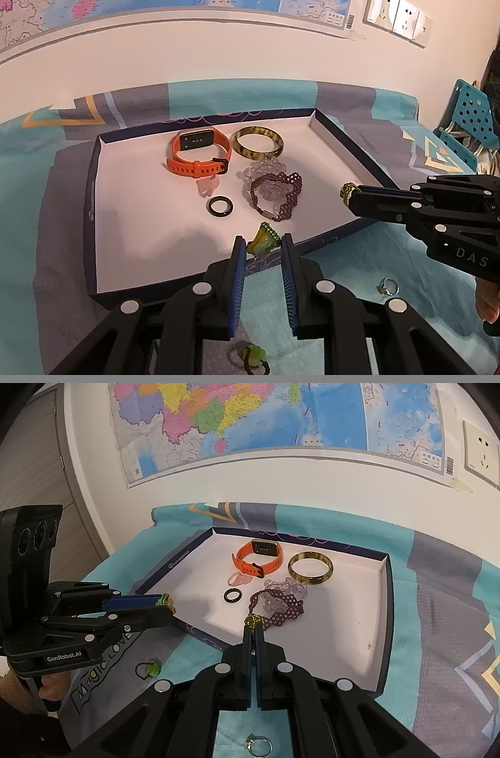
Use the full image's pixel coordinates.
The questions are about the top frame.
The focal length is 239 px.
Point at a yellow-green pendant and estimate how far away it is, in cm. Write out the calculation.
Location: (261, 243)
Edge pixels: (254, 236), (275, 249)
Span in the image = √((275 − 254)² + (249 − 236)²) = 25 px
True span ≈ 1.2 cm
Distance = focal length × true span / span in the image = 239 × 1.2 / 25 = 11.5 cm
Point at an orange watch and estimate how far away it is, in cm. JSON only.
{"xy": [196, 152], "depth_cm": 26.7}
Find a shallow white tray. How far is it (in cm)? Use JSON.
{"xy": [134, 179], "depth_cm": 22.0}
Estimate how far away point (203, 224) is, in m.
0.20
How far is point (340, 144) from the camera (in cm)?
30.6
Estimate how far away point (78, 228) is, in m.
0.17
